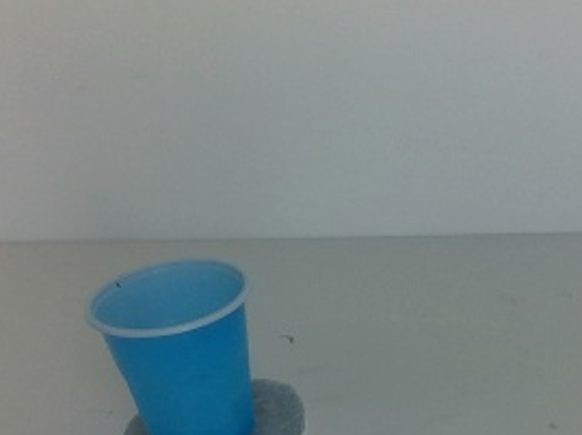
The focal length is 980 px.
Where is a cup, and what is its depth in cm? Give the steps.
Location: (202, 399)
Edge pixels: (118, 366), (247, 359)
Span in the image = sqrt((247 - 118)**2 + (366 - 359)**2) = 129 px
True span ~ 5.5 cm
Depth = focal length * true span / span in the image = 980 * 5.5 / 129 = 41.8 cm
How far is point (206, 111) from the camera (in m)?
0.631
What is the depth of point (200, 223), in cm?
67.8
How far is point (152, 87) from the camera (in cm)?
62.9
